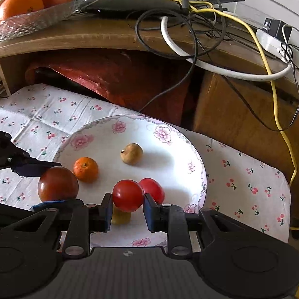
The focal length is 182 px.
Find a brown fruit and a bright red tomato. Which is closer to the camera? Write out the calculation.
Brown fruit: at (132, 154), depth ≈ 22.3 cm
Bright red tomato: at (128, 195), depth ≈ 13.9 cm
Depths: 13.9 < 22.3
Answer: bright red tomato
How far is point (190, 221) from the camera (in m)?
0.09
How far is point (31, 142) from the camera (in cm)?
26.1
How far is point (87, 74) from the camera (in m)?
0.30
